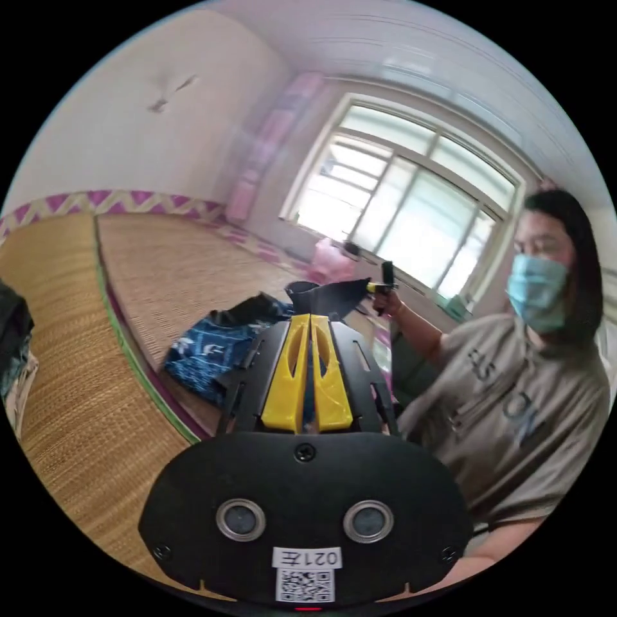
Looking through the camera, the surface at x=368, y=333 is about 95.4 centimetres away.
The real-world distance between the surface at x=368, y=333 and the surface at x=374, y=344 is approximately 9.4 centimetres.
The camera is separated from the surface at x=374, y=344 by 87.3 centimetres.
